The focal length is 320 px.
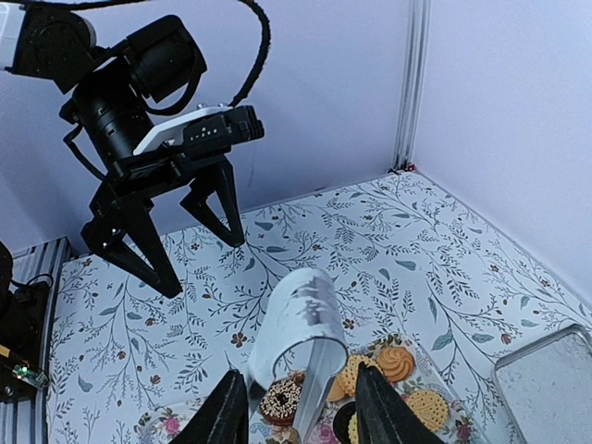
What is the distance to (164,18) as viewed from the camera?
0.222 meters

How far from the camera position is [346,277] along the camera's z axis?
0.408 m

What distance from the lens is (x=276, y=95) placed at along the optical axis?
51.4 centimetres

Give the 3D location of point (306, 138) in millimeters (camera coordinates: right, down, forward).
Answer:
(18, -155, 585)

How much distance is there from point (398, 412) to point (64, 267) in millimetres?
531

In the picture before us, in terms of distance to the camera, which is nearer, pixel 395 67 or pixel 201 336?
pixel 201 336

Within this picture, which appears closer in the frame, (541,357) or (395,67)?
(541,357)

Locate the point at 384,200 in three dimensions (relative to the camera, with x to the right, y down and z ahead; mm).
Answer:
(158, -36, 557)

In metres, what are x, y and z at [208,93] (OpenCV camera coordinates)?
(-0.142, -0.202, 0.465)

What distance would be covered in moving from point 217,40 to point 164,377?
463mm

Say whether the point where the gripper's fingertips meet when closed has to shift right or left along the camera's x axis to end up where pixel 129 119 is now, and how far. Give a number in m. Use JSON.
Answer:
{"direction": "left", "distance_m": 0.141}

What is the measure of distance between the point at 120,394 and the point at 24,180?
1.288 feet

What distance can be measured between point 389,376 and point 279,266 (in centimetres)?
20.7

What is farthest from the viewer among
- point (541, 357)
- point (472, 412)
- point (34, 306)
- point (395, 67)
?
point (395, 67)

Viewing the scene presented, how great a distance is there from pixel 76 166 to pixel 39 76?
0.995ft

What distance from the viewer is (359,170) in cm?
68.4

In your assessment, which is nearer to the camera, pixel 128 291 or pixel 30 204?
pixel 128 291

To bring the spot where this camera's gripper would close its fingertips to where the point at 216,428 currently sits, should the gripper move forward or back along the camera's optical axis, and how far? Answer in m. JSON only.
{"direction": "back", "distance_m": 0.031}

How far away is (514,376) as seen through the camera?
26.6 centimetres

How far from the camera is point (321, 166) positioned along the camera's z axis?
63.7cm

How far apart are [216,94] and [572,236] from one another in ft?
2.013

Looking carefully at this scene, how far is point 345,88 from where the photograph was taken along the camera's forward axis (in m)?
0.557

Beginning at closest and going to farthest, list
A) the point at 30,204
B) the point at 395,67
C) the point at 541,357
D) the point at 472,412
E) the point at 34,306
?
the point at 472,412, the point at 541,357, the point at 34,306, the point at 30,204, the point at 395,67

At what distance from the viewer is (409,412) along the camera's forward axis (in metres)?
0.064

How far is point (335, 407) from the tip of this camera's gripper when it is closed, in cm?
21.1

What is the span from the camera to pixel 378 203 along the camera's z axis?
54.7cm

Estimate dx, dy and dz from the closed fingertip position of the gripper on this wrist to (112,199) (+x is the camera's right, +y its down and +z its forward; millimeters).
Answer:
(-134, -67, 107)
